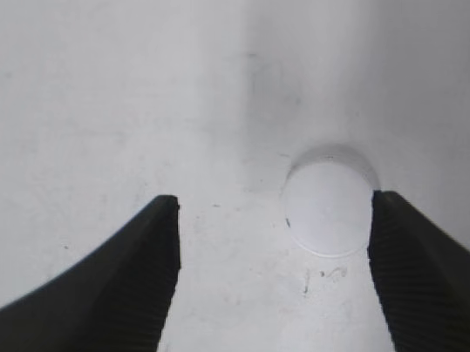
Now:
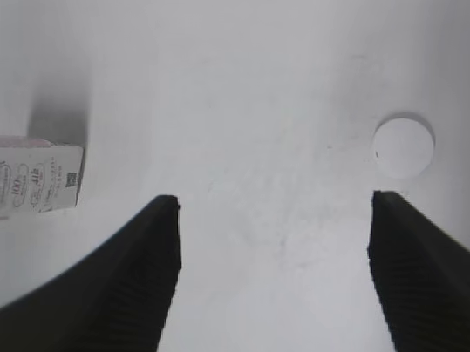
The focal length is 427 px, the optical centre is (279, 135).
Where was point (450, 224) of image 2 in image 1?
hidden
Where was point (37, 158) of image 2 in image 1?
out of view
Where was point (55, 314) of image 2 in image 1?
on the gripper
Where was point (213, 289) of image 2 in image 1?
out of view
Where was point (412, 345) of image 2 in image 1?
on the gripper
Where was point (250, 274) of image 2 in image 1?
out of view
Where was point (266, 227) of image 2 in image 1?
hidden
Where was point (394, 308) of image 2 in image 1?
on the gripper
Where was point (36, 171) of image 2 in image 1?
out of view
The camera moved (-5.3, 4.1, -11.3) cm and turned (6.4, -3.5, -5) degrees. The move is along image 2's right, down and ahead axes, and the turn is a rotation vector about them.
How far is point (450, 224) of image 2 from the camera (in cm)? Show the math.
In image 1: hidden, so can't triangulate
Estimated depth ≈ 27.1 cm
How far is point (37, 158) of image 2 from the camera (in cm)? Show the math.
In image 1: out of view, so can't triangulate
Estimated depth ≈ 30.9 cm
